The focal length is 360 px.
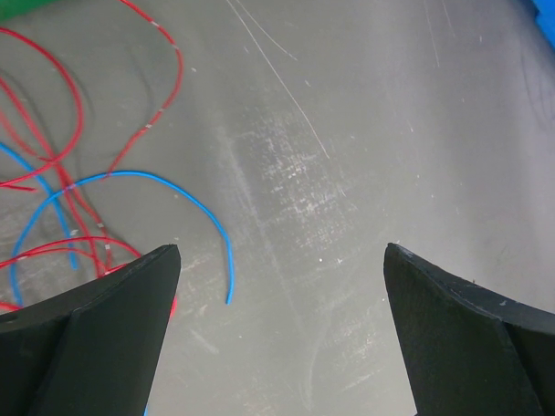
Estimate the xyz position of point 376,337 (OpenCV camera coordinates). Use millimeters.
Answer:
(85, 111, 305)

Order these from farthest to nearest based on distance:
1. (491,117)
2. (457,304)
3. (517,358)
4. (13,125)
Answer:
(491,117) → (13,125) → (457,304) → (517,358)

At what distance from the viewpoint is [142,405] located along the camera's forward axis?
112mm

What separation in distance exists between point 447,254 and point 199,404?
241 millimetres

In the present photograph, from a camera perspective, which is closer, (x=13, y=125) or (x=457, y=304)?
(x=457, y=304)

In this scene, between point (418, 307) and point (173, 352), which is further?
point (173, 352)

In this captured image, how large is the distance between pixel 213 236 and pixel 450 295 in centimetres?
17.5

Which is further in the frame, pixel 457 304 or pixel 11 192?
pixel 11 192

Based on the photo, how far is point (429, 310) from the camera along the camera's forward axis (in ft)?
0.335

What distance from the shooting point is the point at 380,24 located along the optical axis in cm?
26.1

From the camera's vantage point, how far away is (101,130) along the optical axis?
0.209 meters

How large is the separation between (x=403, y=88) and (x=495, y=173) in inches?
5.01

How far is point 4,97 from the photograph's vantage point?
0.190 meters

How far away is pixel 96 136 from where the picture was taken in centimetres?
20.8

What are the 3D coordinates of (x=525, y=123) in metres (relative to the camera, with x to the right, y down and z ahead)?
(0.230, -0.078, 0.327)

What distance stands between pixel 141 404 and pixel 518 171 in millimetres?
363

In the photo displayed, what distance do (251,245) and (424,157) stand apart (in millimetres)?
160

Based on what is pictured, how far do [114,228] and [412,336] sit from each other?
18.0cm

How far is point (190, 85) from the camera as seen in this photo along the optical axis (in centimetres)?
22.2

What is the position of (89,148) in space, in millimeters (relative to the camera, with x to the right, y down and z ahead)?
(-111, -35, 208)

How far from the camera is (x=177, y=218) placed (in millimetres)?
232

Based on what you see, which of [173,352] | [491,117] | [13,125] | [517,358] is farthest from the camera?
[491,117]

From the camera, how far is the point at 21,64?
0.191m
